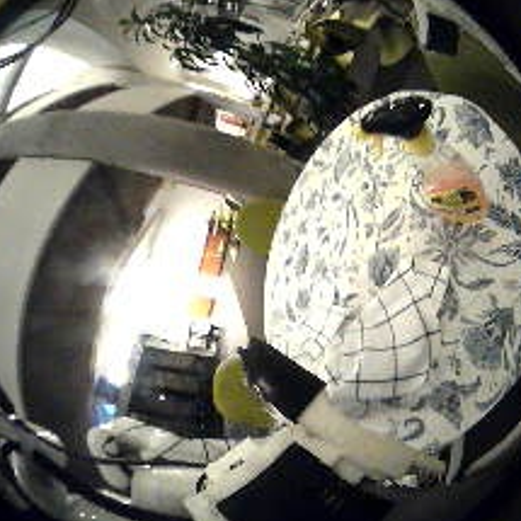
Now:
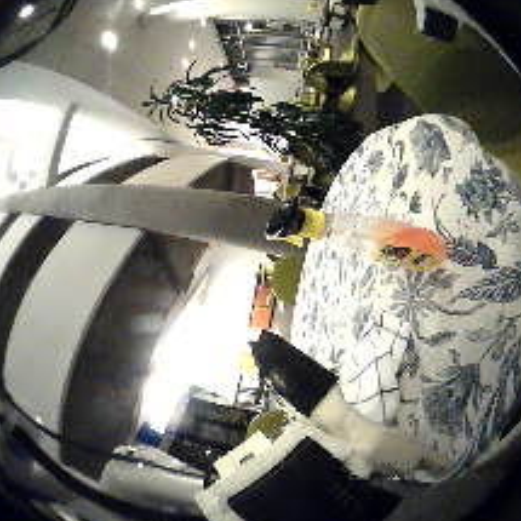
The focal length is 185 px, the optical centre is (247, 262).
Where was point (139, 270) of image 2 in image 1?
[87, 208]
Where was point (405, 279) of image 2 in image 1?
[442, 227]
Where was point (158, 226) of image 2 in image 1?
[111, 156]
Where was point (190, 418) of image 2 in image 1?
[144, 367]
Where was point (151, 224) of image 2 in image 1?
[103, 153]
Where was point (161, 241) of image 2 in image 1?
[112, 174]
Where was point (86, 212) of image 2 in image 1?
[32, 144]
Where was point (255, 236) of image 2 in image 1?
[222, 174]
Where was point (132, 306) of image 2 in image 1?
[78, 250]
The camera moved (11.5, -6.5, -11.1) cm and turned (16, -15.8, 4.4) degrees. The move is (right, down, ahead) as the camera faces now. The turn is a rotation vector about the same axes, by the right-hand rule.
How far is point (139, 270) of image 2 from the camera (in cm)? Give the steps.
In image 1: (87, 208)
Lens distortion: too large to triangulate
Depth ≈ 214.9 cm
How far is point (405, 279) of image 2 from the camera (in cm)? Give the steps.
In image 1: (442, 227)
Lens distortion: too large to triangulate
Depth ≈ 23.6 cm
